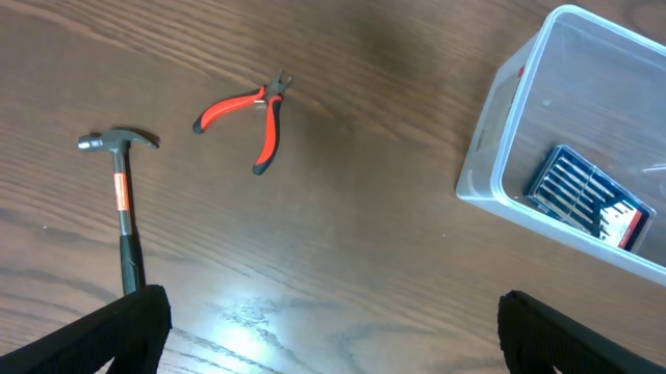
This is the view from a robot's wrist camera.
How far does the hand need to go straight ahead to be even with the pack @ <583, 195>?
roughly 24.6 cm

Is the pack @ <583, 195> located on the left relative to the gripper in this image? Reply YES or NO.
NO

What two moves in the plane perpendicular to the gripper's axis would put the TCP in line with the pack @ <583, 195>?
26.5 cm to the right / 9.3 cm down

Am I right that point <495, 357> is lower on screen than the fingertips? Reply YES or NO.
YES

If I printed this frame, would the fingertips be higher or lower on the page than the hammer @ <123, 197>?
lower

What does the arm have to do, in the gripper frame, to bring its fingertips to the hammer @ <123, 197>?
20.3 cm to the left / 7.9 cm down / 21.4 cm forward

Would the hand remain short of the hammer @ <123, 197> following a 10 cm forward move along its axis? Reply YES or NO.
YES

